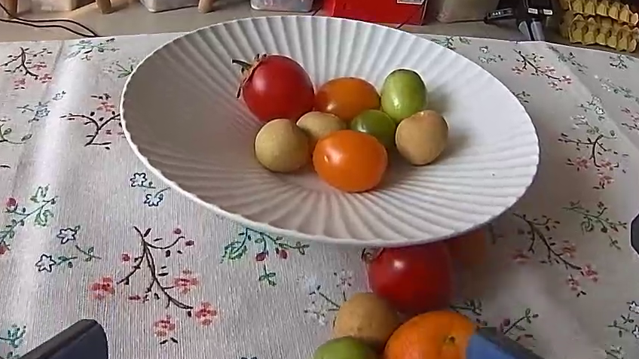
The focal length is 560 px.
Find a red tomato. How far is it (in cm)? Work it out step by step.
Pixel: (410, 276)
Endpoints: (369, 285), (453, 276)
Span in pixels = √((453 − 369)² + (285 − 276)²) = 84 px
True span ≈ 3.5 cm
Distance from the camera = focal length × true span ÷ span in pixels = 560 × 3.5 ÷ 84 = 23.3 cm
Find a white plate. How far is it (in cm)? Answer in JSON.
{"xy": [191, 152], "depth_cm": 25.9}
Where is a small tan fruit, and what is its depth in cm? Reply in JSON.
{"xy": [365, 317], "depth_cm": 20.8}
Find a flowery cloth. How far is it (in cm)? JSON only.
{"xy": [3, 212], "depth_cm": 25.0}
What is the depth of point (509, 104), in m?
0.288
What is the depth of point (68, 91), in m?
0.326
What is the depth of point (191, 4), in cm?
118.0
